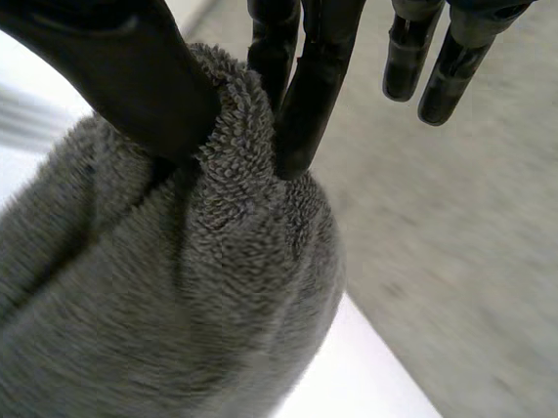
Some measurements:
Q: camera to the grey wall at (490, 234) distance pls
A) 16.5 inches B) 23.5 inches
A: B
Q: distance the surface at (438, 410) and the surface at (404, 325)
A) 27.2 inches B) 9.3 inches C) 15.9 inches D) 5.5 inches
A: D
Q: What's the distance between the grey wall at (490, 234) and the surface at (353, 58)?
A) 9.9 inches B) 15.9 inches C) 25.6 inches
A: B
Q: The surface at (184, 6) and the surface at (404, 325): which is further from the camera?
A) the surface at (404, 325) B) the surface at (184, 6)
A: B
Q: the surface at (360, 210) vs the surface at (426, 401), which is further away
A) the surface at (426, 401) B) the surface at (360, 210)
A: B
